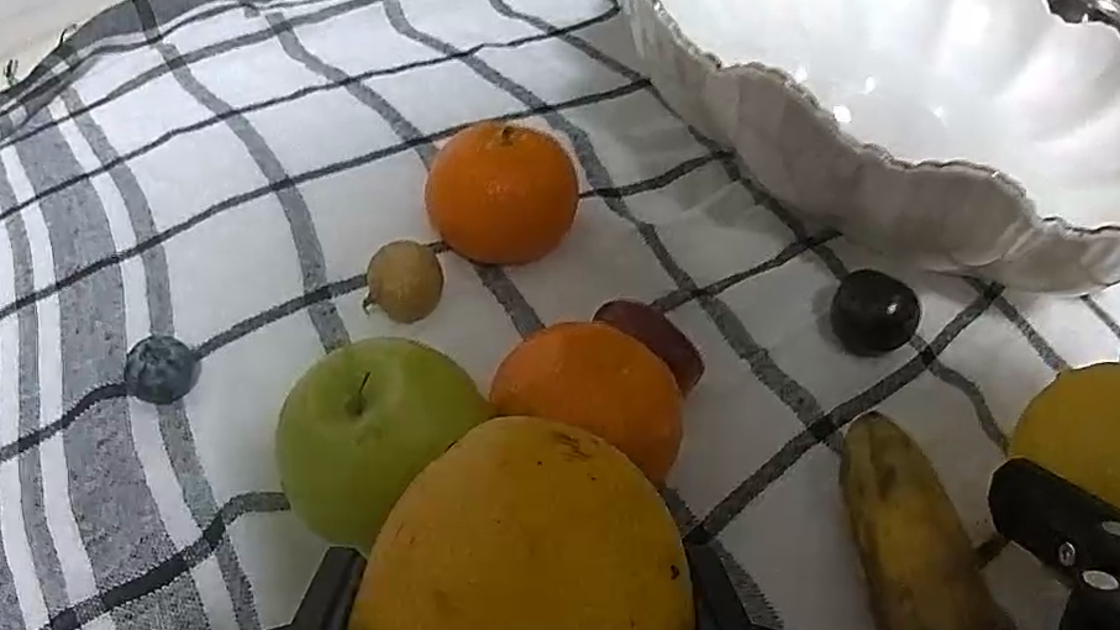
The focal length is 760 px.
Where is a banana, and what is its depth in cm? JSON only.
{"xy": [921, 583], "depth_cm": 15.0}
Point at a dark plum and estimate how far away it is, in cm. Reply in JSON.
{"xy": [876, 311], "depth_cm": 21.0}
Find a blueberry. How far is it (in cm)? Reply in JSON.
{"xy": [162, 371], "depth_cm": 19.8}
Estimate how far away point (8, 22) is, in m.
0.34
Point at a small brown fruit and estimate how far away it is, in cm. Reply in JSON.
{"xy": [404, 282], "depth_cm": 21.4}
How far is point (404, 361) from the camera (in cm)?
16.0
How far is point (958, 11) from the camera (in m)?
0.34
